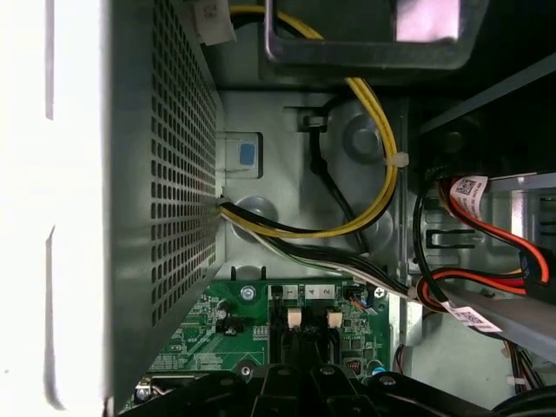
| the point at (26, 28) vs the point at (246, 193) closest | The point at (26, 28) |
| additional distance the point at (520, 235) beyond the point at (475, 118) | 2.2 inches |
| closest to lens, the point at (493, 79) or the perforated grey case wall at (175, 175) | The perforated grey case wall at (175, 175) |
